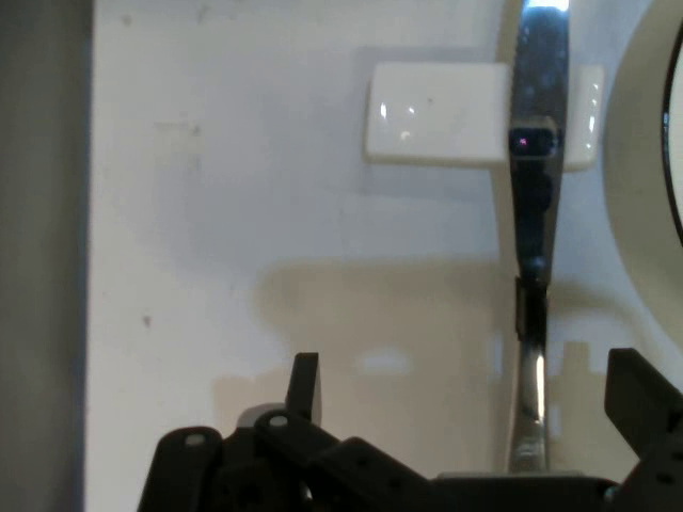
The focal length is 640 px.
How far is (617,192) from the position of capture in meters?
0.21

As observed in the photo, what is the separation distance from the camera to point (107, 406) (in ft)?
0.87

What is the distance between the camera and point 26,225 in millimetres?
358

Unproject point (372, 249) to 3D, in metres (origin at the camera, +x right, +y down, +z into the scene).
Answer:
(0.011, -0.002, 0.234)

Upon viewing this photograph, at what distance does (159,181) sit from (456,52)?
12.1 centimetres

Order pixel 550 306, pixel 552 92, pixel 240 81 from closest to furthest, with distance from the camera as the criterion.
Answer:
pixel 552 92 → pixel 550 306 → pixel 240 81

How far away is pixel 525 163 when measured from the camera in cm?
20.4

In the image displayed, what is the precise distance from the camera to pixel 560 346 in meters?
0.22

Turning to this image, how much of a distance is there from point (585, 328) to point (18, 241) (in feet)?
0.98

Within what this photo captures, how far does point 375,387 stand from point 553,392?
62mm

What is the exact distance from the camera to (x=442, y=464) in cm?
23.3

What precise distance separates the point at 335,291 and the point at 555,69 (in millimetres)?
105

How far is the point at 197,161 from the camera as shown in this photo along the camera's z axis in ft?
0.81

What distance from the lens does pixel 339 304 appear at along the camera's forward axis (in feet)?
0.78

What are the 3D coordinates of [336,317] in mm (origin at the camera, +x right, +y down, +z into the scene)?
(-2, 23, 239)

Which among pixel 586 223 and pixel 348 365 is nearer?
pixel 586 223

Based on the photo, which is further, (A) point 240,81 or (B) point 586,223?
(A) point 240,81

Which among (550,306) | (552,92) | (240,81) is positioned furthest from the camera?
(240,81)

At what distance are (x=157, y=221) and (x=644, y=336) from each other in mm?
180

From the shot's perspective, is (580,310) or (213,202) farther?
(213,202)

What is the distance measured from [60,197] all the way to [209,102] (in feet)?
0.49

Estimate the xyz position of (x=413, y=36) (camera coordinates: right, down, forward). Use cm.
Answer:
(2.5, -7.6, 22.5)

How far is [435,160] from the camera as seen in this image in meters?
0.21
